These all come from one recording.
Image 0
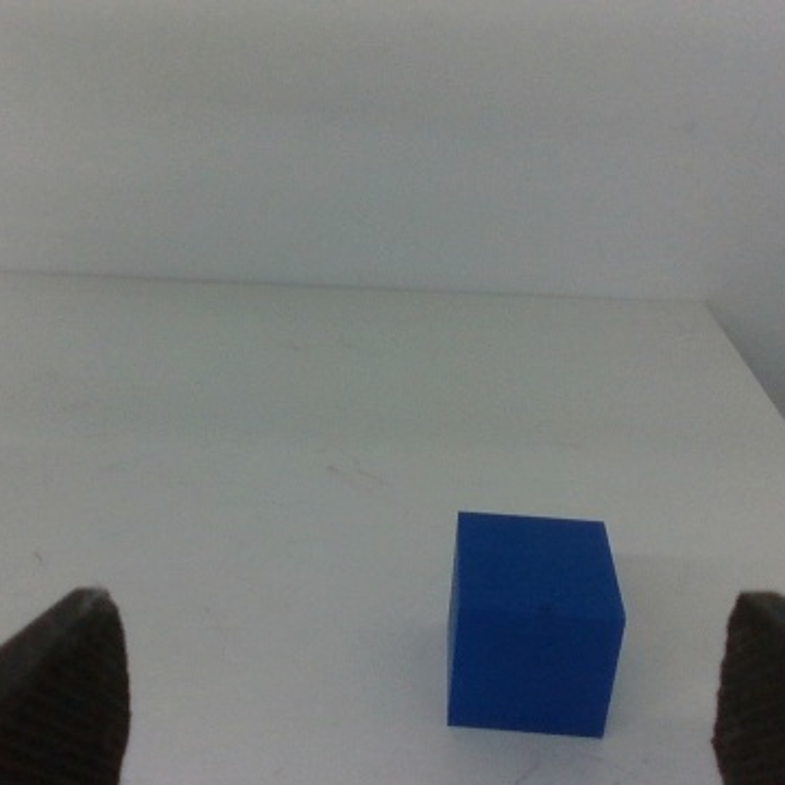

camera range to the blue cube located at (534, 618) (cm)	28.7
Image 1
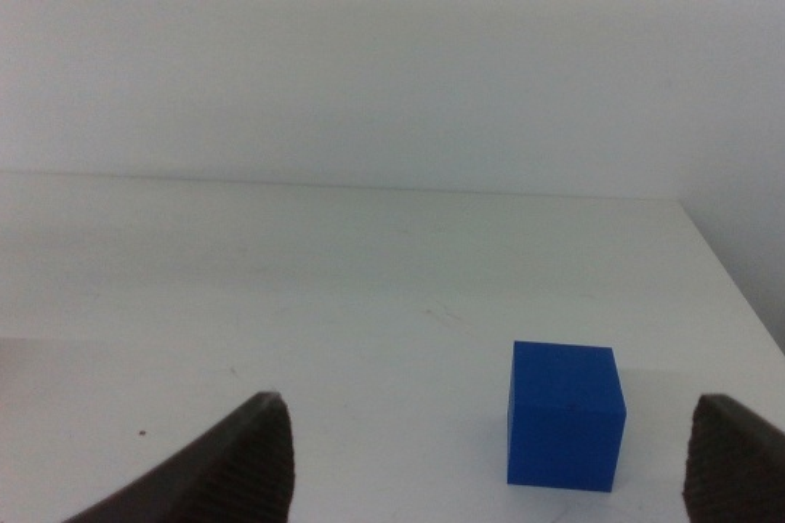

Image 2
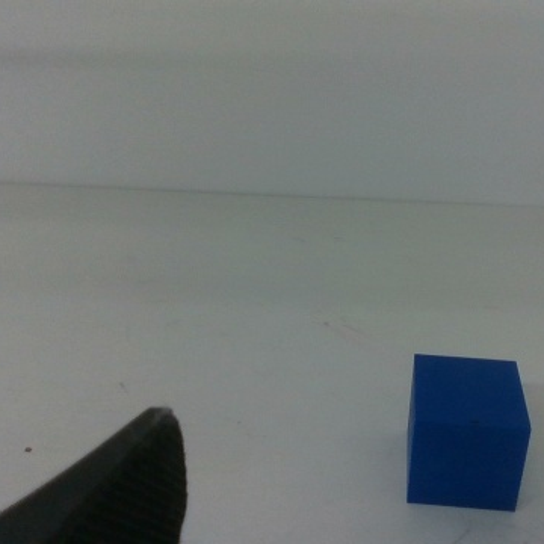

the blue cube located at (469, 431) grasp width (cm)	5.1
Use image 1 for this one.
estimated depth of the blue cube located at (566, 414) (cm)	28.6
